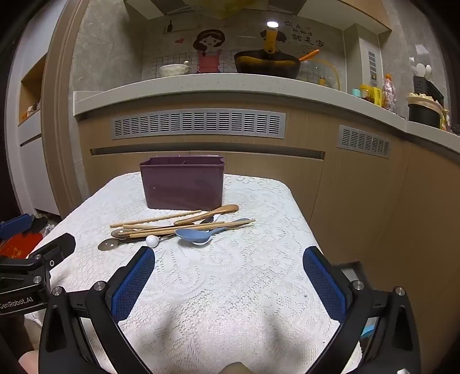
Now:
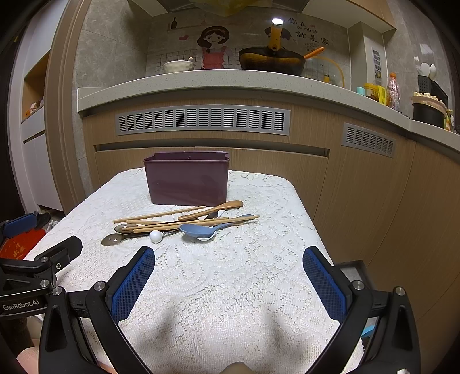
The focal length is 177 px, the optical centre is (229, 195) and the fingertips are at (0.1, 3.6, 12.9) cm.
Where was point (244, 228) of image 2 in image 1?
[240, 232]
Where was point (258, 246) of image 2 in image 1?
[254, 249]
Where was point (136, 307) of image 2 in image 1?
[133, 311]
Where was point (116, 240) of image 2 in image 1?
[112, 245]
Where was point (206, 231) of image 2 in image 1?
[202, 236]
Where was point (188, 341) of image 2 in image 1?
[185, 345]
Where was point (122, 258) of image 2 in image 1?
[119, 263]
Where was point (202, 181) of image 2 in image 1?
[198, 185]
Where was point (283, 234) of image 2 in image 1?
[279, 238]
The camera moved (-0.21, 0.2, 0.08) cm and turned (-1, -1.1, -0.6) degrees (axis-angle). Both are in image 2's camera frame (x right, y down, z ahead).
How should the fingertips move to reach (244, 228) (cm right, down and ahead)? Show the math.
In image 1: (240, 232)
Lens distortion: small
Corrected for the turn = (240, 232) rotated by (1, 1.1, 0.6) degrees = (243, 229)
Disparity in x = 243 - 244 = -1 px, too small to triangulate
Depth by eye ≈ 32.5 cm
Right of the camera ≈ 2.9 cm
Down from the camera ≈ 6.2 cm
From the fingertips = (right, down, depth) - fingertips = (2.9, 6.2, 32.5) - (0.1, 3.6, 12.9) = (2.8, 2.6, 19.6) cm
Would closing now pinch that exact spot? no
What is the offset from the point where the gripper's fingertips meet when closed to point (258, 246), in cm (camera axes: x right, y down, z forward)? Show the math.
In image 1: (254, 249)
Lens distortion: small
Corrected for the turn = (254, 249) rotated by (1, 1.1, 0.6) degrees = (257, 246)
Disparity in x = 257 - 258 = -1 px, too small to triangulate
Depth by eye ≈ 28.4 cm
Right of the camera ≈ 4.8 cm
Down from the camera ≈ 8.4 cm
From the fingertips = (right, down, depth) - fingertips = (4.8, 8.4, 28.4) - (0.1, 3.6, 12.9) = (4.7, 4.8, 15.5) cm
Would closing now pinch that exact spot? no
